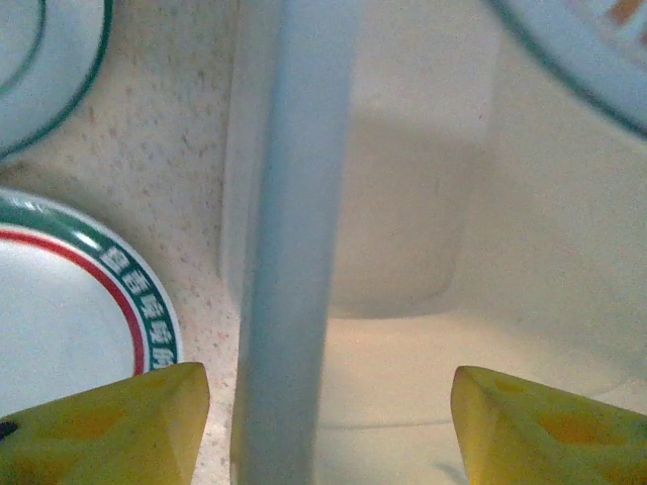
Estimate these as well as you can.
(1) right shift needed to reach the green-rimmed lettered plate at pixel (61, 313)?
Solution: No
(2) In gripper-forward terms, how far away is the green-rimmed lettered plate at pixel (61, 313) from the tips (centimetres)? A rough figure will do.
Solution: Around 10 centimetres forward.
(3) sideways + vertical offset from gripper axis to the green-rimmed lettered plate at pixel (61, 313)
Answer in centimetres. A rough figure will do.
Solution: It's 14 centimetres left and 5 centimetres down in the gripper's frame.
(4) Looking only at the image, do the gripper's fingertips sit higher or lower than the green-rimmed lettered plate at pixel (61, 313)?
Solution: The gripper's fingertips are lower in the image.
